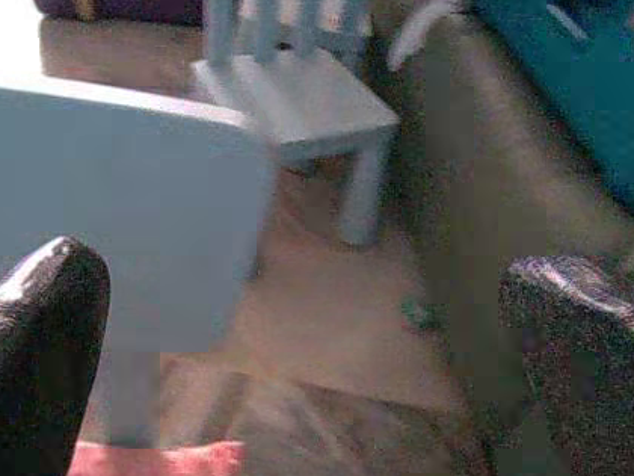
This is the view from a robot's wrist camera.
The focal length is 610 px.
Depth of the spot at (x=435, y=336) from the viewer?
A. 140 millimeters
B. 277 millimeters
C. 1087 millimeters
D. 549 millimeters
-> C.
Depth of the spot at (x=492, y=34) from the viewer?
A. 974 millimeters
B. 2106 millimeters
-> A.
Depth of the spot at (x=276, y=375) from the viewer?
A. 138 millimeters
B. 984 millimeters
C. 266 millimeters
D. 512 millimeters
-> B.
